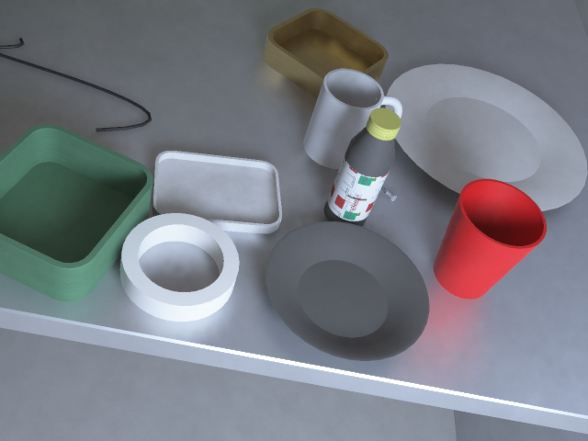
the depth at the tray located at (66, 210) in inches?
26.6

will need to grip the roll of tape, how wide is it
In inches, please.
4.0

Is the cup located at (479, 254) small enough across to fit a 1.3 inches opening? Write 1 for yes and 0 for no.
0

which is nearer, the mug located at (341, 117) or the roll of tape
roll of tape

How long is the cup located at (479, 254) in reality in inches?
4.7

